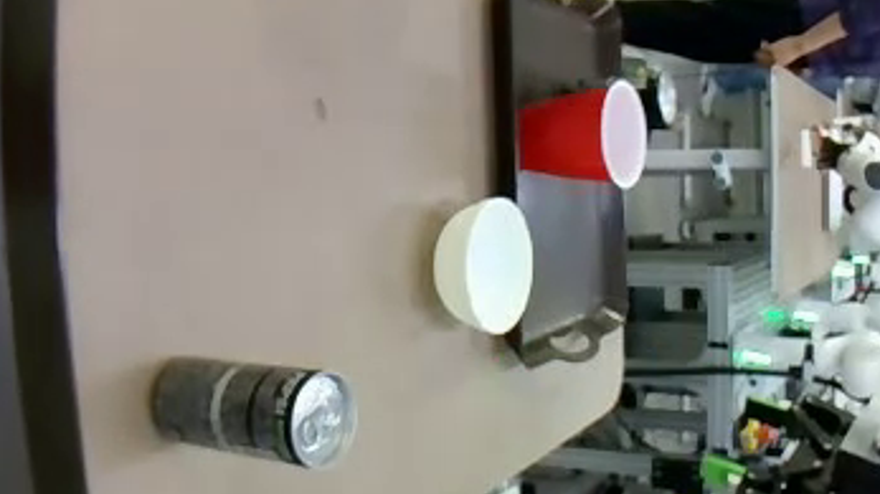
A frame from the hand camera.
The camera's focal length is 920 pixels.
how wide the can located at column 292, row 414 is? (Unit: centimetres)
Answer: 5.1 centimetres.
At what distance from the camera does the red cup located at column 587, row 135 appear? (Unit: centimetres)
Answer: 94.0 centimetres.
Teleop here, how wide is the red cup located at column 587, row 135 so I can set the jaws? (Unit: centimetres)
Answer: 9.2 centimetres.
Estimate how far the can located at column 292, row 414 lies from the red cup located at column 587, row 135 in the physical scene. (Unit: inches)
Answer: 21.6 inches.
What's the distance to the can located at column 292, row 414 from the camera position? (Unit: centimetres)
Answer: 49.9 centimetres.
